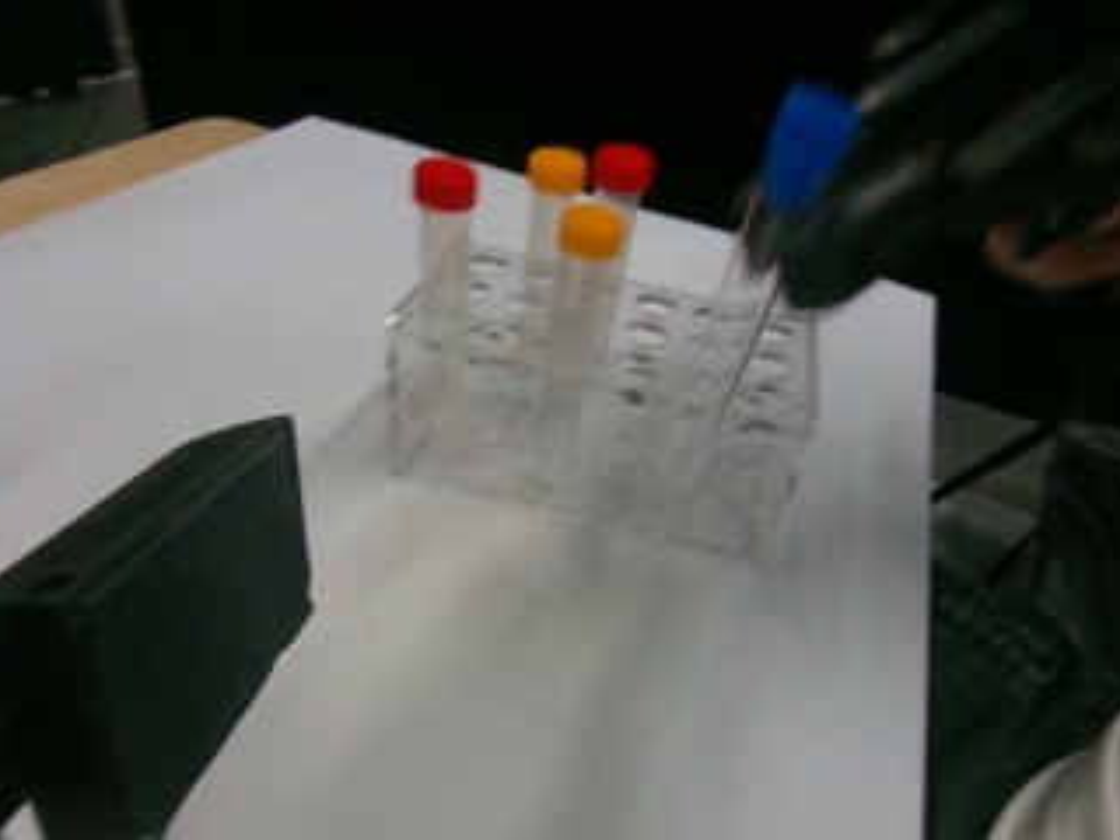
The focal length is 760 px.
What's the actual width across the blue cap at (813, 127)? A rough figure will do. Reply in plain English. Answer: The blue cap at (813, 127) is roughly 15 millimetres across.
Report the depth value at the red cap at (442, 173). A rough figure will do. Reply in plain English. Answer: Relative to the camera, the red cap at (442, 173) sits at a depth of 242 millimetres.
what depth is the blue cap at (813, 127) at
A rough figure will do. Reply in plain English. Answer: The blue cap at (813, 127) is at a depth of 159 millimetres.
